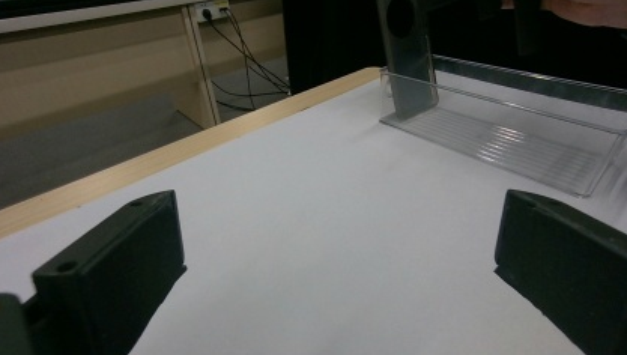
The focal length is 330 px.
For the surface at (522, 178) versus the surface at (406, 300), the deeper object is the surface at (522, 178).
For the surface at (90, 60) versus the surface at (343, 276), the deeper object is the surface at (90, 60).
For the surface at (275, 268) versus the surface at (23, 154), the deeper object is the surface at (23, 154).
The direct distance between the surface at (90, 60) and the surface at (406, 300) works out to 157.0 centimeters.
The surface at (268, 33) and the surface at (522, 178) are 167.6 centimeters apart.
